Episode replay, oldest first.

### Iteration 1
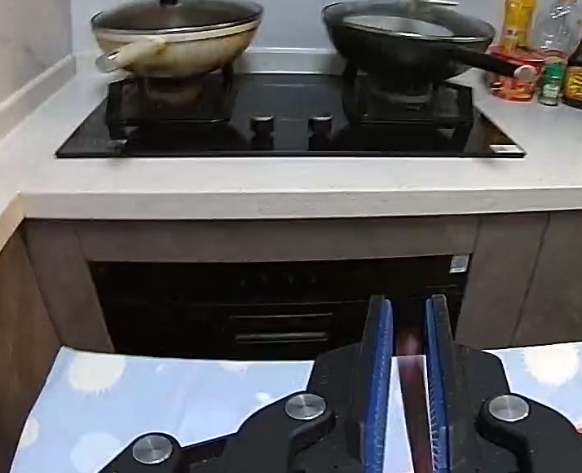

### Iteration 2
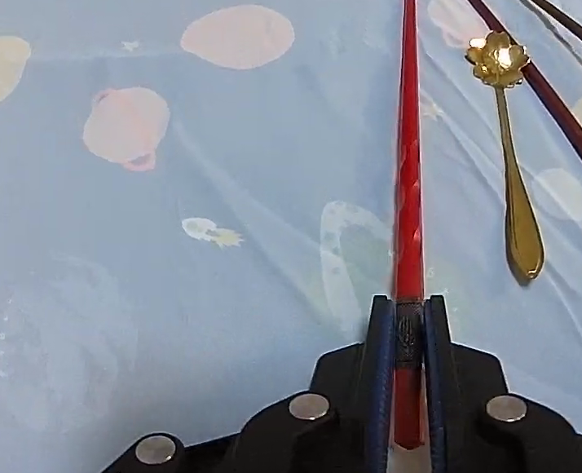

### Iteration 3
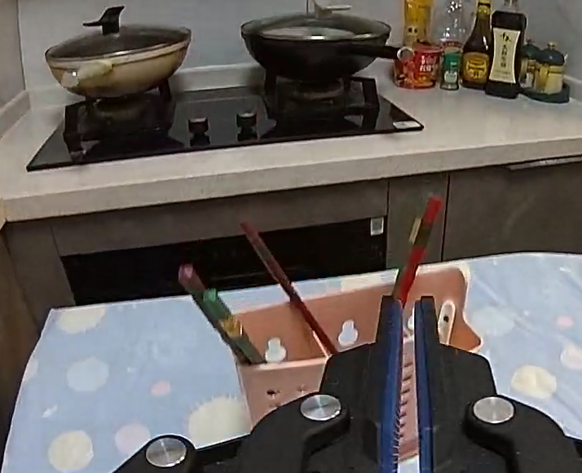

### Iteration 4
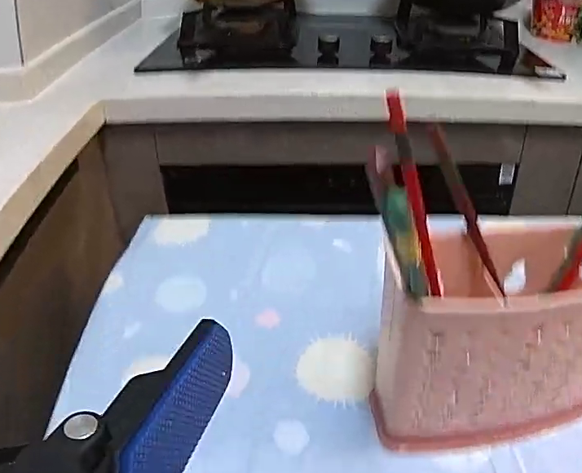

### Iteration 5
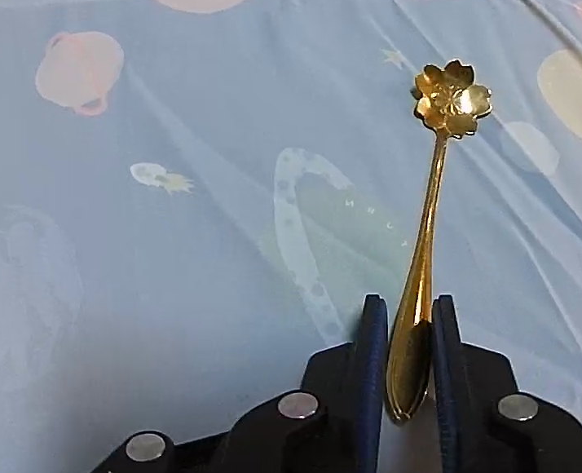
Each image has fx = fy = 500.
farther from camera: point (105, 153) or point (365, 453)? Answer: point (105, 153)
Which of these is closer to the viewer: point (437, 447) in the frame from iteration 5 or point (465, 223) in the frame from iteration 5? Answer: point (437, 447) in the frame from iteration 5
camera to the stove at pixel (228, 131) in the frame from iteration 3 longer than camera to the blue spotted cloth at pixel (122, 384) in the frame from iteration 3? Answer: Yes.
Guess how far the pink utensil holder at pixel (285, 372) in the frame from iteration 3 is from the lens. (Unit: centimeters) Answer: 30.3
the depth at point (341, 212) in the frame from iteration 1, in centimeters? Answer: 66.1
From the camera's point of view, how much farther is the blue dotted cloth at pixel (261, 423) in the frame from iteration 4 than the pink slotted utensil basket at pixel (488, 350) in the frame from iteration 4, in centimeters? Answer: 8.9
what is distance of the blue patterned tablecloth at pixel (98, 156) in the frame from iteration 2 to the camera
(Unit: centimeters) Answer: 17.0
